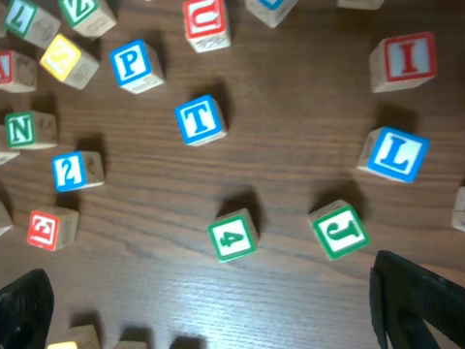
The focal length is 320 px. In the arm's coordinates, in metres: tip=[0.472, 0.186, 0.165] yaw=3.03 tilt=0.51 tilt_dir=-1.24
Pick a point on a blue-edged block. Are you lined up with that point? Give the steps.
Blue-edged block: at (198, 114)
Going straight down, the gripper lands at: (247, 226)
Gap right in the picture ≈ -0.037 m
Gap up in the picture ≈ 0.083 m
Picture right, in the arm's axes = (cos(yaw), sin(yaw)) = (cos(3.03), sin(3.03)) = (-0.994, 0.111)
Picture up, in the arm's axes = (-sin(yaw), cos(yaw)) = (-0.111, -0.994)
Move = gap right · picture right + gap up · picture up = -0.037 · (-0.994, 0.111) + 0.083 · (-0.111, -0.994) = (0.028, -0.087) m
Target = tip + move = (0.472, 0.186) + (0.028, -0.087) = (0.500, 0.099) m
Length of the move = √(0.028² + (-0.087)²) = 0.091 m
Lined up (within 0.02 m)? 0.091 ≥ 0.02, so no
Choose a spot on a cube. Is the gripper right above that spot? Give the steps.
Cube: at (393, 153)
Going straight down, the gripper lands at: (247, 226)
Gap right in the picture ≈ 0.098 m
Gap up in the picture ≈ 0.052 m
Picture right, in the arm's axes = (cos(yaw), sin(yaw)) = (cos(3.03), sin(3.03)) = (-0.994, 0.111)
Picture up, in the arm's axes = (-sin(yaw), cos(yaw)) = (-0.111, -0.994)
Move = gap right · picture right + gap up · picture up = 0.098 · (-0.994, 0.111) + 0.052 · (-0.111, -0.994) = (-0.103, -0.041) m
Target = tip + move = (0.472, 0.186) + (-0.103, -0.041) = (0.369, 0.145) m
Length of the move = √((-0.103)² + (-0.041)²) = 0.111 m
Lined up (within 0.02 m)? 0.111 ≥ 0.02, so no
